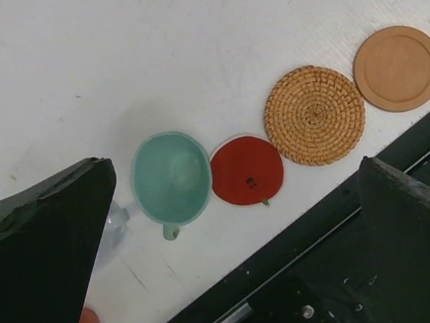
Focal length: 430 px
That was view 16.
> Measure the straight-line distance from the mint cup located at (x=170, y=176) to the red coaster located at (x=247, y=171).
roughly 0.088 m
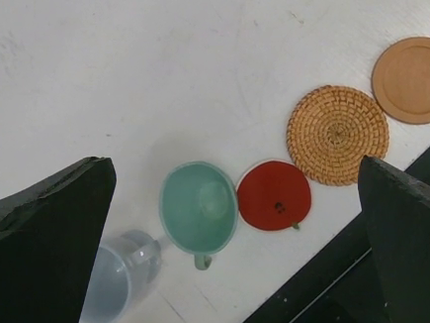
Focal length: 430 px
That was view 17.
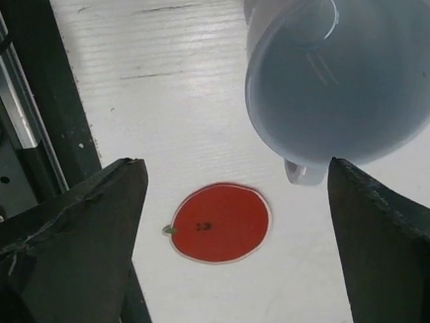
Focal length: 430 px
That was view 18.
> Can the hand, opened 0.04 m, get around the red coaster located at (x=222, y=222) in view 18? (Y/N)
N
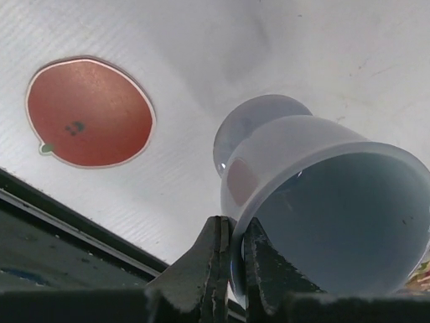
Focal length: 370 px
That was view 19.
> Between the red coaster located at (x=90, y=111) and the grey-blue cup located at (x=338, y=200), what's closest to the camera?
the grey-blue cup
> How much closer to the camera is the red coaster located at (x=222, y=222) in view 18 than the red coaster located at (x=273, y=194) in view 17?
0.143 m
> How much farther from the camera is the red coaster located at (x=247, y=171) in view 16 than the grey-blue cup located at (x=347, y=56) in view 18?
0.257 m
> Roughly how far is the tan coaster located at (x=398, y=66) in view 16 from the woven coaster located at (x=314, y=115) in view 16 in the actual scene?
roughly 0.100 m
